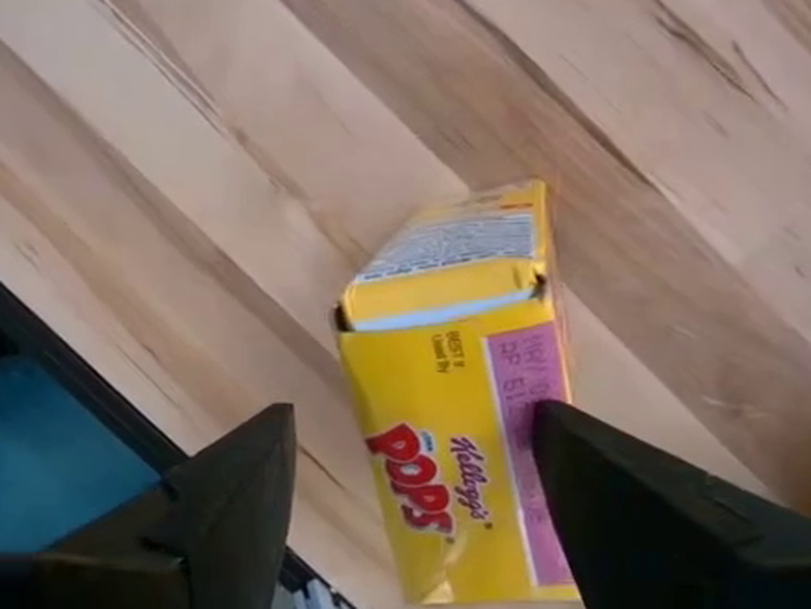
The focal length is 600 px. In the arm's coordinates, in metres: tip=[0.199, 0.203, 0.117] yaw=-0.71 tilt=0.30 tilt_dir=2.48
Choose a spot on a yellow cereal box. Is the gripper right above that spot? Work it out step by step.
Yellow cereal box: pixel (452, 323)
Spot straight below the gripper: (428, 420)
Gap right in the picture ≈ 0.004 m
Gap up in the picture ≈ 0.019 m
Picture right, in the arm's axes = (cos(yaw), sin(yaw)) = (cos(-0.71), sin(-0.71)) = (0.758, -0.652)
Picture up, in the arm's axes = (-sin(yaw), cos(yaw)) = (0.652, 0.758)
Move = gap right × picture right + gap up × picture up = 0.004 × (0.758, -0.652) + 0.019 × (0.652, 0.758) = (0.015, 0.012) m
New position = tip + move = (0.199, 0.203) + (0.015, 0.012) = (0.214, 0.215) m
Distance to move = √(0.015² + 0.012²) = 0.019 m
Lined up (within 0.02 m)? 0.019 < 0.02, so yes
